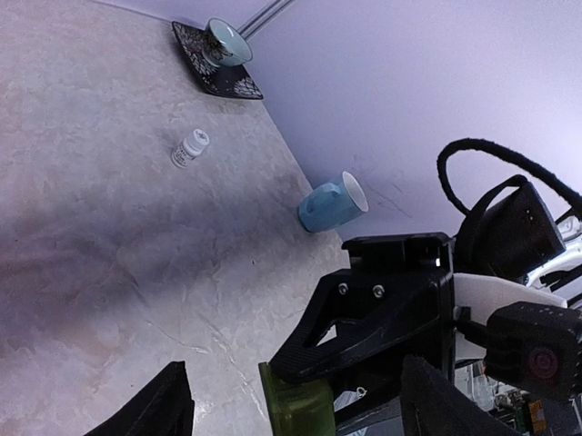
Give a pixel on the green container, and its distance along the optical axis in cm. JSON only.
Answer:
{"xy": [293, 406], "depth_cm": 10.5}

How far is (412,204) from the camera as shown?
27.03 inches

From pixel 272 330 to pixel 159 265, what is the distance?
169mm

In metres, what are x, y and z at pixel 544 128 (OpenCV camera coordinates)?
(0.535, -0.191, 0.516)

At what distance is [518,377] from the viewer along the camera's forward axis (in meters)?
0.10

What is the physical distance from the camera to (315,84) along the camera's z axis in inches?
28.66

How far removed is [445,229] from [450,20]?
1.559ft

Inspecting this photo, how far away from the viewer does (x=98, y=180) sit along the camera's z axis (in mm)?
289

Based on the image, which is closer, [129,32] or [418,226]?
[129,32]

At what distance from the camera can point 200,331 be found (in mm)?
311

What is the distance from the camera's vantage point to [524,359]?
0.10 m

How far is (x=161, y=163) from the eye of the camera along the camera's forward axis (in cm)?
37.4

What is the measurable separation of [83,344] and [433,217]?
2.222 feet

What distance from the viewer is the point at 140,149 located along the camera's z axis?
1.168 ft

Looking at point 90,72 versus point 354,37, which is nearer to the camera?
point 90,72

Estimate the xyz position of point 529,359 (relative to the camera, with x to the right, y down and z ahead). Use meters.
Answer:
(0.097, 0.057, 0.097)

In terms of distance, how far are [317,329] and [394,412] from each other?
0.07m
